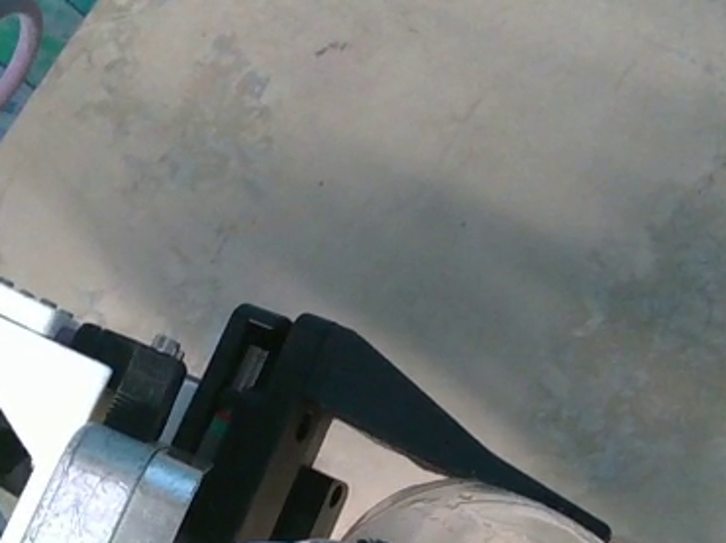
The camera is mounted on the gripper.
Query: Compared with the surface at (x=261, y=453), is the surface at (x=346, y=463) closer to the camera?
Result: no
Query: distance from camera to the surface at (x=81, y=200) (mm)?
Result: The surface at (x=81, y=200) lies at roughly 554 millimeters from the camera.
Query: What's the range from the camera to the surface at (x=393, y=320) (mm)?
Result: From the lens, the surface at (x=393, y=320) is about 402 millimeters away.
Query: the depth at the surface at (x=128, y=349) (mm)?
Result: The surface at (x=128, y=349) lies at roughly 137 millimeters from the camera.
Query: nearer the camera? the surface at (x=413, y=22) or the surface at (x=691, y=287)
Result: Weighing the surface at (x=413, y=22) against the surface at (x=691, y=287) for camera distance, the nearer is the surface at (x=691, y=287).
Query: What is the Euclidean distance between the surface at (x=346, y=463) and the surface at (x=393, y=320) (mm)?
Result: Measured point to point, the surface at (x=346, y=463) and the surface at (x=393, y=320) are 77 millimeters apart.
Query: Work out how far the surface at (x=261, y=453) is from the surface at (x=691, y=287). Give it in mm.
Result: The distance of the surface at (x=261, y=453) from the surface at (x=691, y=287) is about 238 millimeters.
